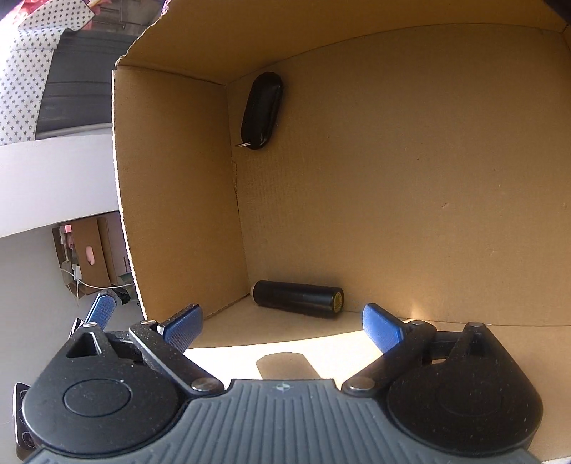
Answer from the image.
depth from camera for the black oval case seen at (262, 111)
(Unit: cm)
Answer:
17.8
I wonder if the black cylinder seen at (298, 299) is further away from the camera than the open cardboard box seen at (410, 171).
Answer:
Yes
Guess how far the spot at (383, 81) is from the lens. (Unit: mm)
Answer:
138
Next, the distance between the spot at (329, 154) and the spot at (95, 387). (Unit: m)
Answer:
0.175
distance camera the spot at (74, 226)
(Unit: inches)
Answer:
28.3
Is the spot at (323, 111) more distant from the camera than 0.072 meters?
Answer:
Yes
